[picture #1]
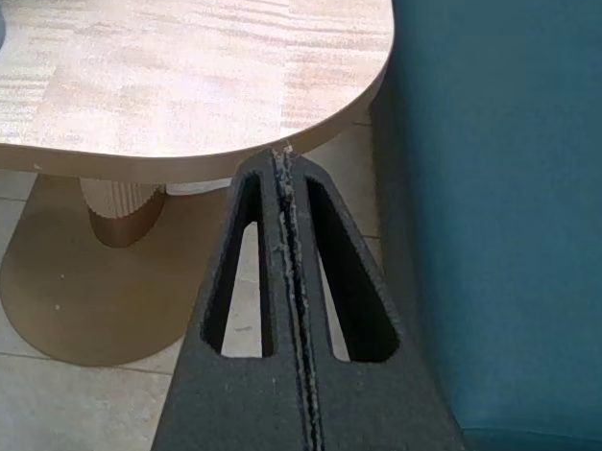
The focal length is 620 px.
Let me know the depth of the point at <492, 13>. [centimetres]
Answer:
approx. 88.7 cm
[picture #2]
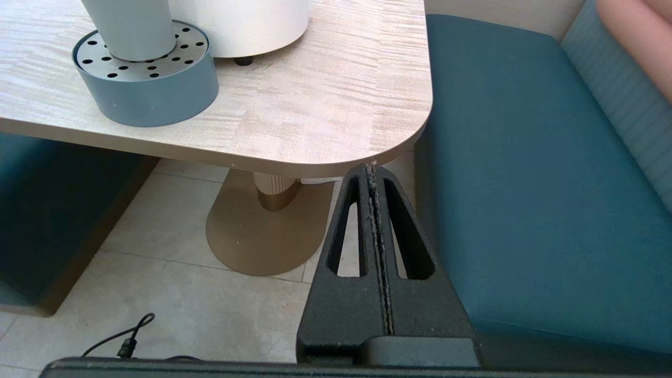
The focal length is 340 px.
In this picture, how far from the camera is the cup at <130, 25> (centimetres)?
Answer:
approx. 28.5 cm
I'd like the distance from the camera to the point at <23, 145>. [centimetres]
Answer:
approx. 71.8 cm
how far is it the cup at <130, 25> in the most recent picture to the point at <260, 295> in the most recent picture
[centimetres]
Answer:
approx. 79.5 cm
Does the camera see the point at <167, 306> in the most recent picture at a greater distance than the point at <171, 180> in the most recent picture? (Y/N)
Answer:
N
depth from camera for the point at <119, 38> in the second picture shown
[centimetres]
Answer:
approx. 29.1 cm
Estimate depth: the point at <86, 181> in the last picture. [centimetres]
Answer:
approx. 88.8 cm
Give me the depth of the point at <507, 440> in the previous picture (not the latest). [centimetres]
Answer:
approx. 56.0 cm
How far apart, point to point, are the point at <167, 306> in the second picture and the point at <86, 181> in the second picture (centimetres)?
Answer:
approx. 39.6 cm
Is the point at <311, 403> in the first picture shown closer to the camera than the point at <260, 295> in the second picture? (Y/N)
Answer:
Y
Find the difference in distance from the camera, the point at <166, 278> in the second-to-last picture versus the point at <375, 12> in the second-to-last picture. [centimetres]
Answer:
approx. 66.0 cm
